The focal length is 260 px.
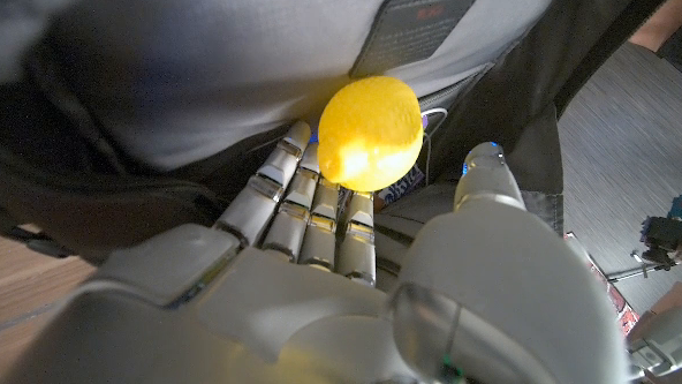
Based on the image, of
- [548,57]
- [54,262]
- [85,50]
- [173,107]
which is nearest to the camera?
[85,50]

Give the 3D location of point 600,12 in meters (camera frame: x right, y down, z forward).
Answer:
(0.166, -0.106, 0.169)

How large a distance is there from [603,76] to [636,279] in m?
1.062

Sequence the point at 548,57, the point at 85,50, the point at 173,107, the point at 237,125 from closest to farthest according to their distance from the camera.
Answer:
the point at 85,50 < the point at 173,107 < the point at 237,125 < the point at 548,57

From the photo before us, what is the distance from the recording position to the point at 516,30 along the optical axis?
0.189 meters

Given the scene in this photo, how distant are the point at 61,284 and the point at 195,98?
1.027ft

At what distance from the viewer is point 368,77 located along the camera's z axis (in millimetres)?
131

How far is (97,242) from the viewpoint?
0.299ft

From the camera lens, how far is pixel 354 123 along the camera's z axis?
0.386ft

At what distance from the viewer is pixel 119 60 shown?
7.1 centimetres

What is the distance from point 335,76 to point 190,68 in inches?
2.44

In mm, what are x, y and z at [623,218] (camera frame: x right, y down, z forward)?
(1526, 135, 1369)

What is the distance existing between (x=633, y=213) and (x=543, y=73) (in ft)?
5.945

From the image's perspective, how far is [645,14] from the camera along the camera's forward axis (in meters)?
0.149

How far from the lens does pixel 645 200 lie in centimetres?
132.3

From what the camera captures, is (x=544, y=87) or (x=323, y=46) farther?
(x=544, y=87)

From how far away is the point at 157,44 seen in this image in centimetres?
7.2

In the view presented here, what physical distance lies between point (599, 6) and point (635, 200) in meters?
1.814

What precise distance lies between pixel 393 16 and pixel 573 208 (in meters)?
1.905

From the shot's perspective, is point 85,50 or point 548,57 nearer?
point 85,50

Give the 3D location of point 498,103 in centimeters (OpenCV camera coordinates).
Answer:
(14.8, -7.6, 24.4)

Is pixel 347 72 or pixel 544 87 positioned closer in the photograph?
pixel 347 72

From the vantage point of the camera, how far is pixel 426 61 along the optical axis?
0.533ft
